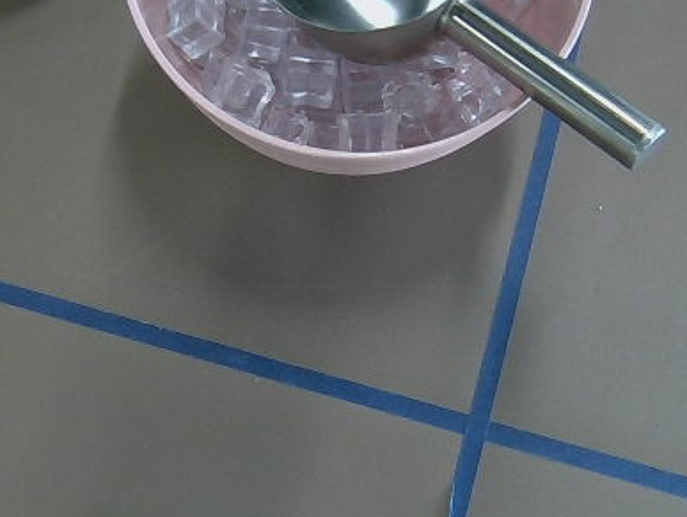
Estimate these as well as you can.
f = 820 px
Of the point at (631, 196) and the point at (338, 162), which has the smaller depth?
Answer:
point at (338, 162)
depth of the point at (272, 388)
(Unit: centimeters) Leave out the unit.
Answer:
39.8
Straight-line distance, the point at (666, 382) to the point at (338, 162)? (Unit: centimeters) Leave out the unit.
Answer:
20.3
